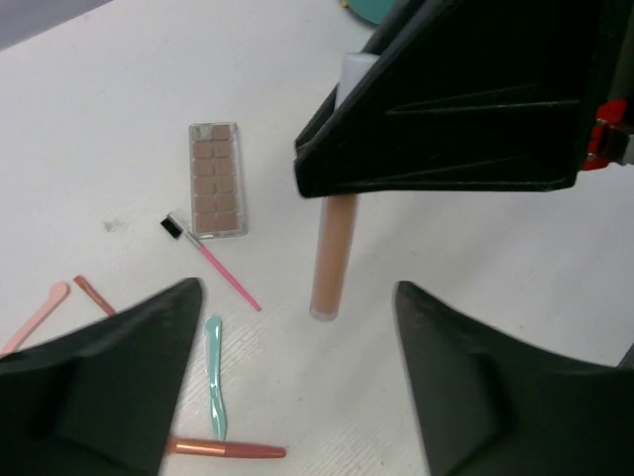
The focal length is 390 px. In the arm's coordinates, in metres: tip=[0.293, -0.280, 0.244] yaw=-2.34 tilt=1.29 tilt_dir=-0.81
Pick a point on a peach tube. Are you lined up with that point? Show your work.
Peach tube: at (333, 248)
Where the gripper would land if it went straight down: (275, 358)
Gap right in the picture ≈ 0.011 m
Gap up in the picture ≈ 0.012 m
Picture right, in the arm's axes = (cos(yaw), sin(yaw)) = (cos(-2.34), sin(-2.34)) = (-0.696, -0.718)
Picture up, in the arm's axes = (-sin(yaw), cos(yaw)) = (0.718, -0.696)
Move = gap right * picture right + gap up * picture up = 0.011 * (-0.696, -0.718) + 0.012 * (0.718, -0.696) = (0.001, -0.016) m
Goal = tip + move = (0.293, -0.280) + (0.001, -0.016) = (0.294, -0.296) m
Distance to move = sqrt(0.001^2 + (-0.016)^2) = 0.016 m
Lined up (within 0.02 m)? 0.016 < 0.02, so yes
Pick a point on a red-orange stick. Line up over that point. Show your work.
Red-orange stick: at (229, 450)
Where the gripper would land if it went straight down: (275, 358)
Gap right in the picture ≈ -0.036 m
Gap up in the picture ≈ -0.075 m
Picture right, in the arm's axes = (cos(yaw), sin(yaw)) = (cos(-2.34), sin(-2.34)) = (-0.696, -0.718)
Picture up, in the arm's axes = (-sin(yaw), cos(yaw)) = (0.718, -0.696)
Move = gap right * picture right + gap up * picture up = -0.036 * (-0.696, -0.718) + (-0.075) * (0.718, -0.696) = (-0.029, 0.078) m
Goal = tip + move = (0.293, -0.280) + (-0.029, 0.078) = (0.264, -0.202) m
Distance to move = sqrt((-0.029)^2 + 0.078^2) = 0.083 m
Lined up before the move (within 0.02 m)? 0.083 >= 0.02, so no
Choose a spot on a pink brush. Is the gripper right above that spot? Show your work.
Pink brush: at (213, 260)
Where the gripper would land if it went straight down: (275, 358)
Gap right in the picture ≈ -0.064 m
Gap up in the picture ≈ 0.089 m
Picture right, in the arm's axes = (cos(yaw), sin(yaw)) = (cos(-2.34), sin(-2.34)) = (-0.696, -0.718)
Picture up, in the arm's axes = (-sin(yaw), cos(yaw)) = (0.718, -0.696)
Move = gap right * picture right + gap up * picture up = -0.064 * (-0.696, -0.718) + 0.089 * (0.718, -0.696) = (0.108, -0.016) m
Goal = tip + move = (0.293, -0.280) + (0.108, -0.016) = (0.401, -0.296) m
Distance to move = sqrt(0.108^2 + (-0.016)^2) = 0.109 m
Lined up (within 0.02 m)? 0.109 >= 0.02, so no
